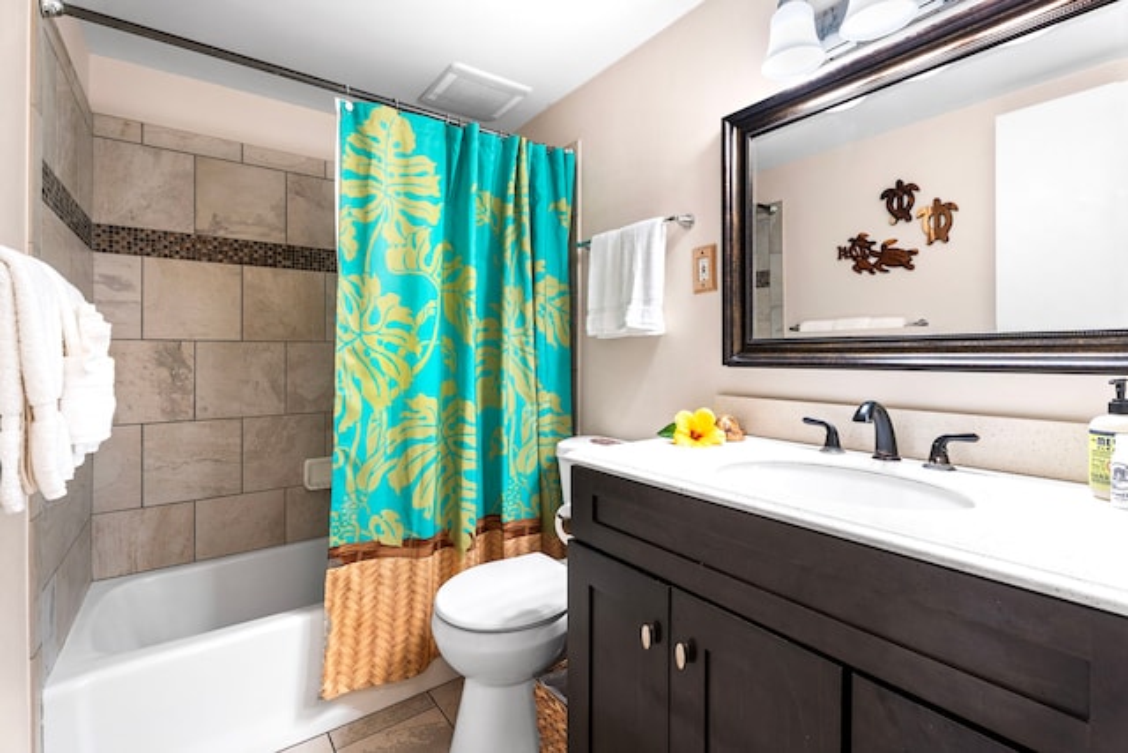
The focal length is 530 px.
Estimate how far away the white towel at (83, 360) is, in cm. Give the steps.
Endpoints: (72, 285), (76, 467)
Real span: about 35.2 cm
Apparent span = sqrt((76 - 72)^2 + (467 - 285)^2) = 182 px
Distance = focal length * real span / apparent span = 530 * 35.2 / 182 = 102.5 cm
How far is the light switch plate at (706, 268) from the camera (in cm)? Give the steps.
Endpoints: (704, 245), (705, 293)
Real span: about 15.2 cm
Apparent span = sqrt((705 - 704)^2 + (293 - 245)^2) = 48 px
Distance = focal length * real span / apparent span = 530 * 15.2 / 48 = 167.8 cm
